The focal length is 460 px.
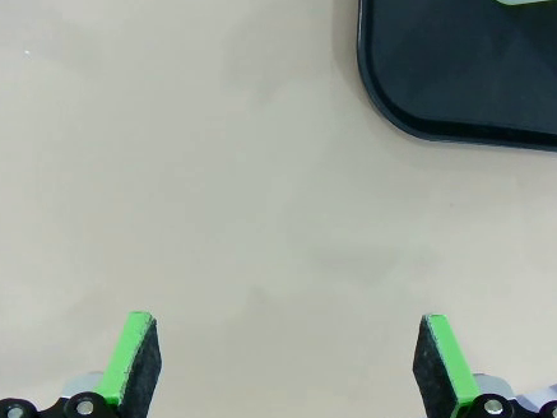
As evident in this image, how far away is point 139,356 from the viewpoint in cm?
11.0

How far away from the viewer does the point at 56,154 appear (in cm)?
27.1

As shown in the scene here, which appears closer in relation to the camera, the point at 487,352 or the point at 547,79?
the point at 547,79

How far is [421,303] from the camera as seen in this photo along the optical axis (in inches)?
13.48

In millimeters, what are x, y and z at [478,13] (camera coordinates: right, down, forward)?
(148, -145, 299)

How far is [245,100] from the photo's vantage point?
0.287 m

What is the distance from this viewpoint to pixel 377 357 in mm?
345

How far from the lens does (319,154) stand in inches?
11.94

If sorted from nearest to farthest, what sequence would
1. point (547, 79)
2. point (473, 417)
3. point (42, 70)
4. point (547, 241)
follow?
1. point (473, 417)
2. point (42, 70)
3. point (547, 79)
4. point (547, 241)

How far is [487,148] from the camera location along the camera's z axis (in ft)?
1.070

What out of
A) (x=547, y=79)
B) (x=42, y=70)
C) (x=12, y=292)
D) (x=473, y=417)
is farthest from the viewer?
(x=547, y=79)

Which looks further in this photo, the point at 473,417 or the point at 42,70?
the point at 42,70

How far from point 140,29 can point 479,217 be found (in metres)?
0.280

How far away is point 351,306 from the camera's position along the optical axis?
0.331 meters

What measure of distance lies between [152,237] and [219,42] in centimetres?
13.2

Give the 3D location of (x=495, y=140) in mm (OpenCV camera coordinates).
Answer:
(160, -49, 313)

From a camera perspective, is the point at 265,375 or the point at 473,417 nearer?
the point at 473,417

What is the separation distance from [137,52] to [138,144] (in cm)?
5.8

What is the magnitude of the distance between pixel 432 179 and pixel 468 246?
65mm

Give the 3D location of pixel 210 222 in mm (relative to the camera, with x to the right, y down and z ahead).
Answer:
(-44, 9, 299)

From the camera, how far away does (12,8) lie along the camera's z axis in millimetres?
245

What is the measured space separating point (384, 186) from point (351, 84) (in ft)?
0.244

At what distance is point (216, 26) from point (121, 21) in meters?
0.060
